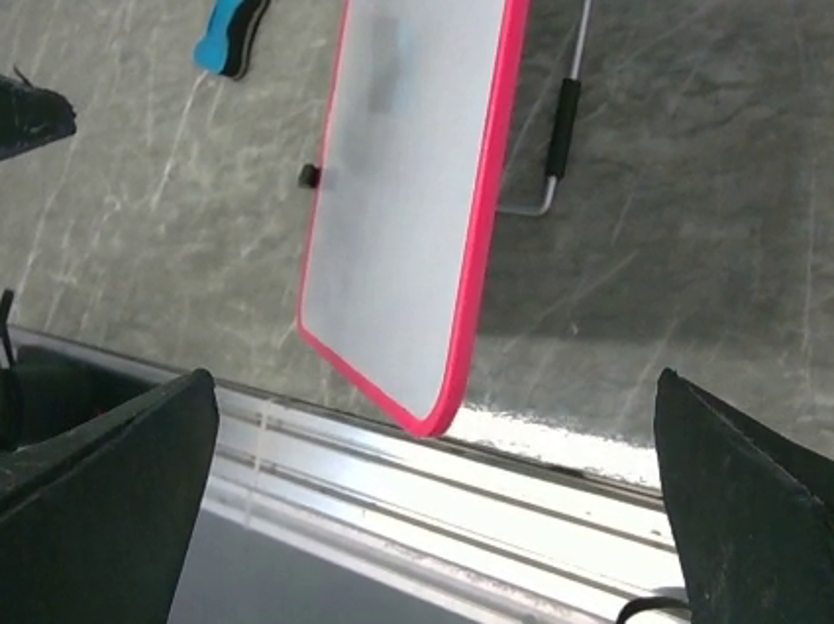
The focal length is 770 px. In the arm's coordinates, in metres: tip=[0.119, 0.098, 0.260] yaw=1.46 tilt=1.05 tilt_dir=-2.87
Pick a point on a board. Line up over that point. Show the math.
Board: pixel (426, 103)
Spot straight below the gripper: (754, 360)
Offset right in the image ≈ -0.079 m
Offset up in the image ≈ 0.098 m
Image right, in the arm's axes = (cos(yaw), sin(yaw)) = (cos(1.46), sin(1.46)) = (0.111, 0.994)
Image up, in the arm's axes = (-sin(yaw), cos(yaw)) = (-0.994, 0.111)
Move = offset right × image right + offset up × image up = -0.079 × (0.111, 0.994) + 0.098 × (-0.994, 0.111) = (-0.106, -0.068) m
Goal = tip + move = (0.119, 0.098) + (-0.106, -0.068) = (0.013, 0.030) m
Length of the move = √((-0.106)² + (-0.068)²) = 0.126 m
Lined up already (within 0.02 m)? 0.126 ≥ 0.02, so no
